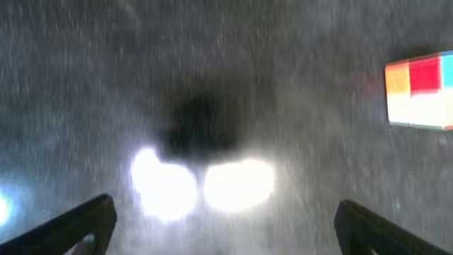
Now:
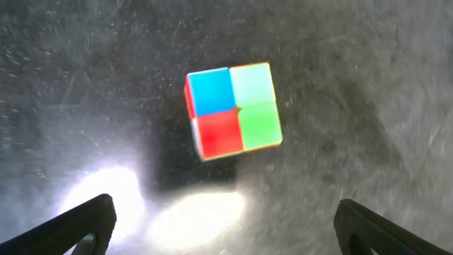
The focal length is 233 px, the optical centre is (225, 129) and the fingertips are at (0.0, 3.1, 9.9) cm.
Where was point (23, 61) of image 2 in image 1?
[267, 40]
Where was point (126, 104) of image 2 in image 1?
[338, 79]
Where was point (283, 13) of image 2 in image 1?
out of view
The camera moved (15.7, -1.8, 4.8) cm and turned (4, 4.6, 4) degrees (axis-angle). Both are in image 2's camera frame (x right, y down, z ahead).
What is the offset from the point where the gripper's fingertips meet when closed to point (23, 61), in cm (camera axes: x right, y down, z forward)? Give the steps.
Same point in image 1: (267, 40)
Lens distortion: small
Without the rotation = (267, 40) rotated by (-4, -4.6, -4) degrees = (242, 57)
Disparity in x = 242 - 23 = 219 px
Pixels from centre = 242 - 225 = 17 px
Depth = (focal length * move right - pixels from centre * move ahead) / disparity = (233 * 15.7 - 17 * 4.8) / 219 = (3658.1 - 81.6) / 219 = 3576.5 / 219 = 16.3 cm
Right of the camera ≈ -14.3 cm
Down from the camera ≈ -4.8 cm
From the fingertips = (right, down, depth) - fingertips = (-14.3, -4.8, 16.3) - (0.0, 3.1, 9.9) = (-14.3, -7.9, 6.4) cm
Would the fingertips close on that exact spot? no
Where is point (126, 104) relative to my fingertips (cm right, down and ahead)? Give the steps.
Same point in image 1: (338, 79)
Lens distortion: small
Without the rotation = (338, 79) rotated by (-4, -4.6, -4) degrees = (311, 90)
Disparity in x = 311 - 126 = 185 px
Pixels from centre = 311 - 225 = 86 px
Depth = (focal length * move right - pixels from centre * move ahead) / disparity = (233 * 15.7 - 86 * 4.8) / 185 = (3658.1 - 412.8) / 185 = 3245.3 / 185 = 17.5 cm
Right of the camera = (x - centre x) * depth / focal length = (126 - 225) * 17.5 / 233 = -7.4 cm
Down from the camera = (y - centre y) * depth / focal length = (104 - 129) * 17.5 / 233 = -1.9 cm
From the fingertips = (right, down, depth) - fingertips = (-7.4, -1.9, 17.5) - (0.0, 3.1, 9.9) = (-7.4, -5.0, 7.6) cm
Would the fingertips close on that exact spot? no
